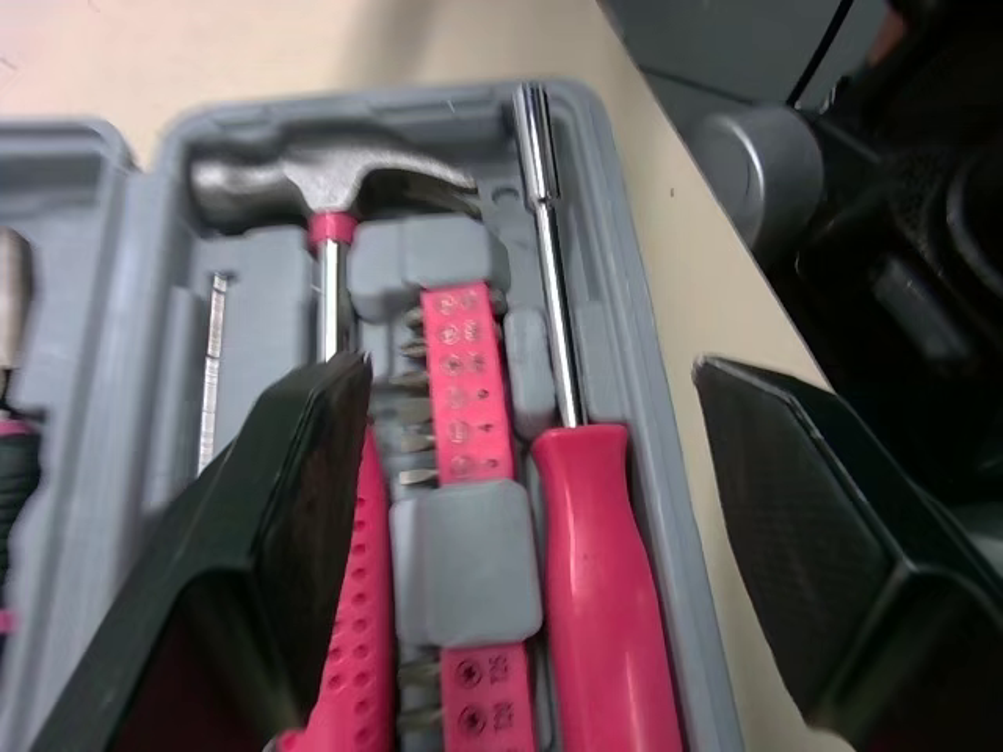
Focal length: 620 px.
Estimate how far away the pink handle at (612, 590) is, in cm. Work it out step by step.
Actual size ≈ 2.0 cm
Edge pixels: (546, 600), (653, 585)
Size in the image = sqrt((653 - 546)^2 + (600 - 585)^2) = 108 px
Distance = focal length * actual size / size in the image = 620 * 2.0 / 108 = 11.5 cm
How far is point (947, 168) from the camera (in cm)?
24.5
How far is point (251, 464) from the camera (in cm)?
6.5
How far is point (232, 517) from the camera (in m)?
0.059
